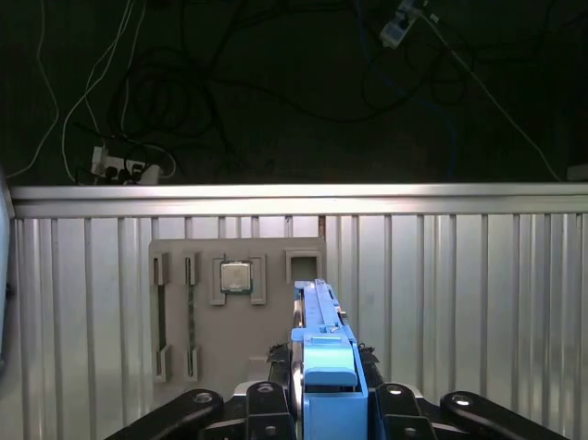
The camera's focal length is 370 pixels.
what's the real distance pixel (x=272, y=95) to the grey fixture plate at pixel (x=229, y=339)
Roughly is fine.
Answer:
1007 mm
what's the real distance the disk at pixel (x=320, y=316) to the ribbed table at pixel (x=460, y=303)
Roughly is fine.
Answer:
346 mm
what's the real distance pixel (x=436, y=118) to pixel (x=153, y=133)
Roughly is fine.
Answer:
984 mm
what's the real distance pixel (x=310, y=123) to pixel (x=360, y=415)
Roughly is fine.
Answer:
1219 mm
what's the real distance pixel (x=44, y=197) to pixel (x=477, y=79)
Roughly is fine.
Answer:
1349 mm
